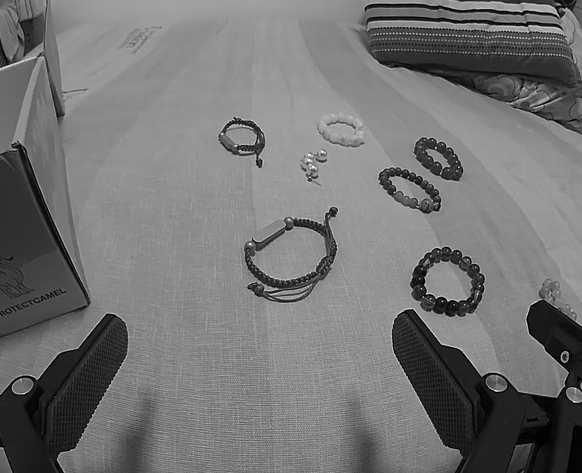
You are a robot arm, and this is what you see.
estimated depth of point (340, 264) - 223 millimetres
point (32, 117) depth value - 130 millimetres
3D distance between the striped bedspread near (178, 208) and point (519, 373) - 282 millimetres
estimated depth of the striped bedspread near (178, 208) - 246 millimetres
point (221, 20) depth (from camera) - 991 millimetres
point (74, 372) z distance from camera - 67 millimetres
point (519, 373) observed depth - 167 millimetres
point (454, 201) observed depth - 298 millimetres
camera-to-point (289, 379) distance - 161 millimetres
